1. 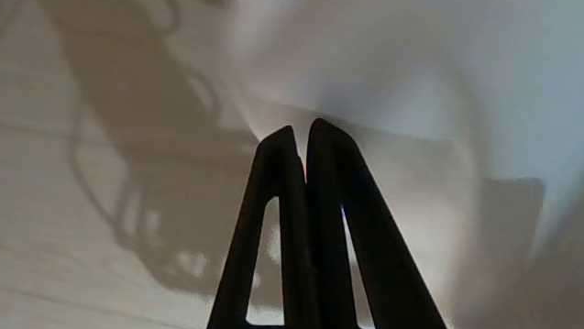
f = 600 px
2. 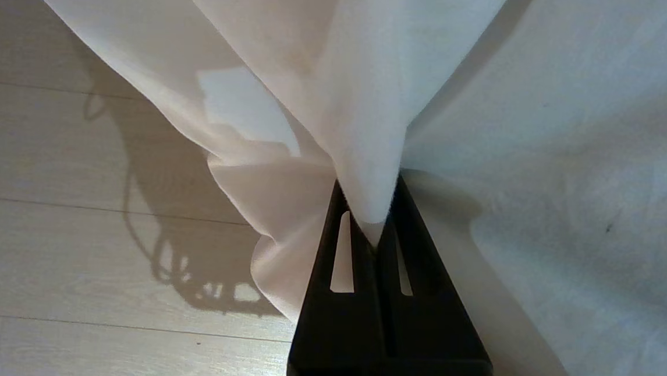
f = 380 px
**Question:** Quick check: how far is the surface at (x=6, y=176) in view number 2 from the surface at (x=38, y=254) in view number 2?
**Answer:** Approximately 13.8 centimetres.

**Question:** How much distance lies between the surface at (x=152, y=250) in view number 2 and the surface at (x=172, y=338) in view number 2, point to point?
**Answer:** Approximately 16.1 centimetres.

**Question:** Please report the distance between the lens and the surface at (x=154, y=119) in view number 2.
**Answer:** Approximately 63.5 centimetres.

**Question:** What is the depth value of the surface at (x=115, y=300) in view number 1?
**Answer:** Approximately 70.7 centimetres.

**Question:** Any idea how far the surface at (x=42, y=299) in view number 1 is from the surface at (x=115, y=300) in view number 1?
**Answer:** Approximately 9.3 centimetres.

